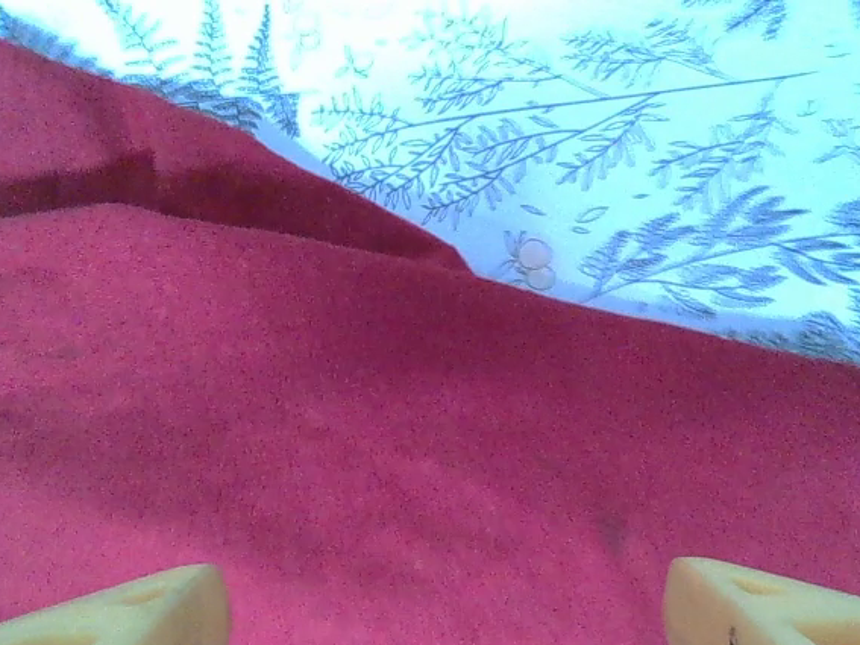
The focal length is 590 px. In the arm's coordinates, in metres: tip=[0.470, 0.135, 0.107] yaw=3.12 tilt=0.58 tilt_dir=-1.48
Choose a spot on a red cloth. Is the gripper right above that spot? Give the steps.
Red cloth: pixel (443, 477)
Spot straight below the gripper: (461, 534)
Gap right in the picture ≈ -0.004 m
Gap up in the picture ≈ 0.014 m
Picture right, in the arm's axes = (cos(yaw), sin(yaw)) = (cos(3.12), sin(3.12)) = (-1.000, 0.022)
Picture up, in the arm's axes = (-sin(yaw), cos(yaw)) = (-0.022, -1.000)
Move = gap right * picture right + gap up * picture up = -0.004 * (-1.000, 0.022) + 0.014 * (-0.022, -1.000) = (0.004, -0.014) m
New position = tip + move = (0.470, 0.135) + (0.004, -0.014) = (0.474, 0.121) m
Length of the move = sqrt(0.004^2 + (-0.014)^2) = 0.015 m
Lined up (within 0.02 m)? 0.015 < 0.02, so yes
